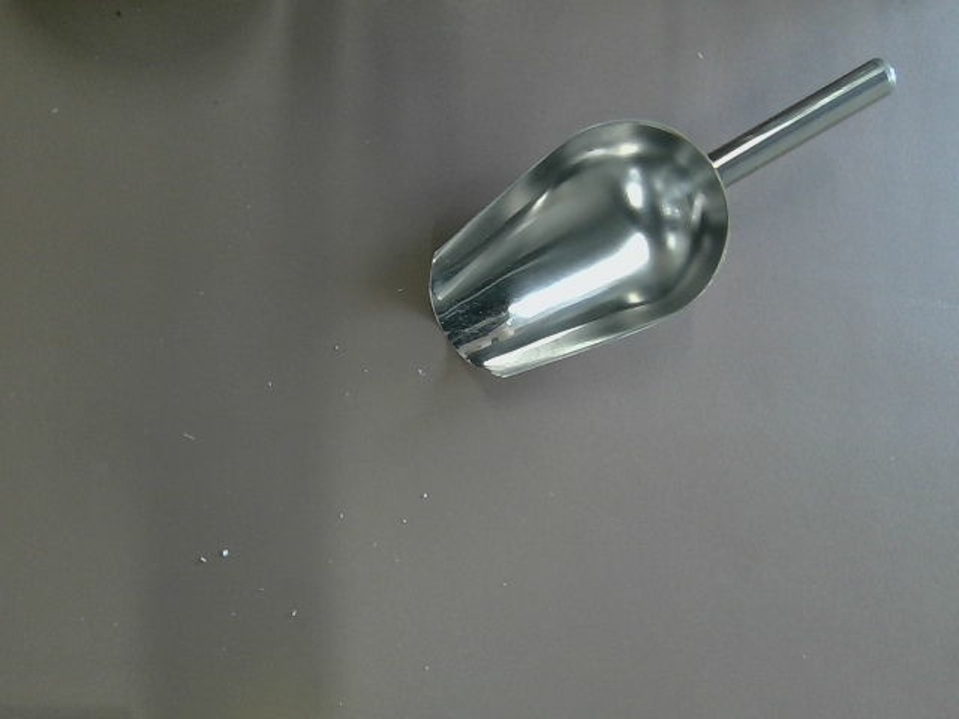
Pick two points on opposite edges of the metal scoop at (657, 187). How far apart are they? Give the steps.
Actual size ≈ 8.6 cm
Opposite edges: (608, 122), (717, 265)
Size in the image = √((717 − 608)² + (265 − 122)²) = 180 px
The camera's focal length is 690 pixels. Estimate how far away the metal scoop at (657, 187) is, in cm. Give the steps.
Depth = focal length × actual size ÷ size in the image = 690 × 8.6 ÷ 180 = 33.0 cm
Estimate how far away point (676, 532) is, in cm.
36.7
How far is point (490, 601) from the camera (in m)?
0.36
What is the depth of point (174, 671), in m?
0.34
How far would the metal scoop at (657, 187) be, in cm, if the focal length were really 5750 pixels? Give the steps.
Depth = focal length × actual size ÷ size in the image = 5750 × 8.6 ÷ 180 = 274.7 cm
